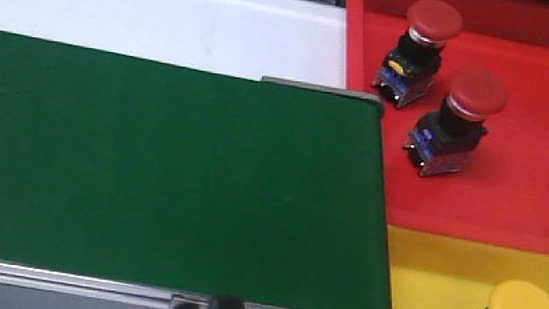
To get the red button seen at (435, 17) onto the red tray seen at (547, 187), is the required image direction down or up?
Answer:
down
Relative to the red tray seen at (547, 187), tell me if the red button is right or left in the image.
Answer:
left
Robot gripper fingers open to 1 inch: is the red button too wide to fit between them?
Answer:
Yes.
